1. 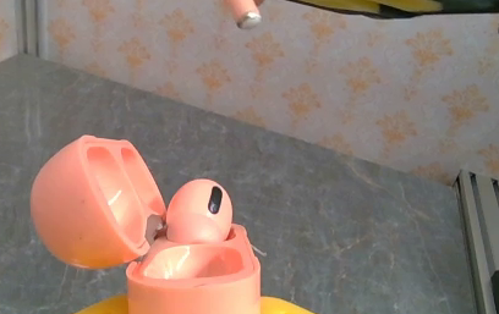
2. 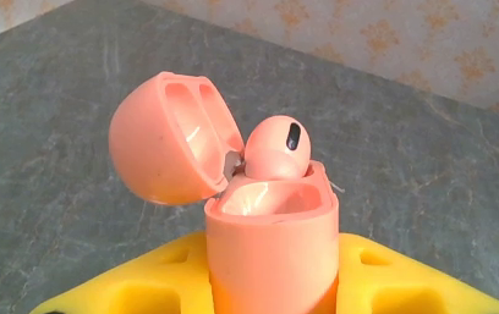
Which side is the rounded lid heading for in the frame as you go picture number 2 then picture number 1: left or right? left
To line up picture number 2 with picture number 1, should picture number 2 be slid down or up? down
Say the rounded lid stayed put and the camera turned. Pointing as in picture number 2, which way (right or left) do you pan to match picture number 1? right
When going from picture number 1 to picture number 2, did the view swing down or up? down
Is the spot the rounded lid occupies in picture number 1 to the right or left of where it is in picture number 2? left
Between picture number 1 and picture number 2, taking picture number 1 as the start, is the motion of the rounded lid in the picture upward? yes
